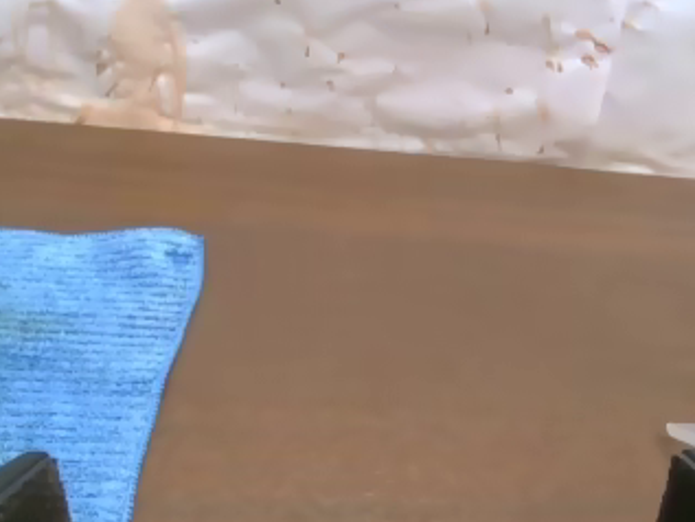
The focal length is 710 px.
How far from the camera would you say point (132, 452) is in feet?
1.003

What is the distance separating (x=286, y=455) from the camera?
319 millimetres

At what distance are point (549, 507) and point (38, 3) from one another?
50.5 cm

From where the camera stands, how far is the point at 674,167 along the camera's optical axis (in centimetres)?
64.6

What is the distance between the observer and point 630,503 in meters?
0.320

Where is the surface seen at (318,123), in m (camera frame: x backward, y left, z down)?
(-0.608, 0.024, -0.118)

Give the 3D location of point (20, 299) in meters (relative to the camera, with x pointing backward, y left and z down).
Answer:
(-0.384, 0.176, 0.021)

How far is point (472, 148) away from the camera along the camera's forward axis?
62.6cm

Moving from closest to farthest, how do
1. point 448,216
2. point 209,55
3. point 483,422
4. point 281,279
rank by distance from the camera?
1. point 483,422
2. point 281,279
3. point 448,216
4. point 209,55

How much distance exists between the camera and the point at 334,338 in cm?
39.2

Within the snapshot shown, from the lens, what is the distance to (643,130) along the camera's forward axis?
626mm

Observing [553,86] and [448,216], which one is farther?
[553,86]

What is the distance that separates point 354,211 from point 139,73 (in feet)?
0.720

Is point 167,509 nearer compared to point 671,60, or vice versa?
point 167,509

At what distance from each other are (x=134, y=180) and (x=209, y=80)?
0.119 metres

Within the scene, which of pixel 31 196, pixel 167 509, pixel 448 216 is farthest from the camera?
pixel 448 216

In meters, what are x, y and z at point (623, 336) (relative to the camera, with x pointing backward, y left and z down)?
(-0.426, -0.165, 0.045)

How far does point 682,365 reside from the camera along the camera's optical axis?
1.345 ft

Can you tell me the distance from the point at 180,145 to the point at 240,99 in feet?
0.210

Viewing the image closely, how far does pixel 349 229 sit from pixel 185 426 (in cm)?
21.0

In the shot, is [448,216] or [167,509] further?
[448,216]

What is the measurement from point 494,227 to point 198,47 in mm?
277

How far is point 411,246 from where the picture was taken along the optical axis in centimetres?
48.5
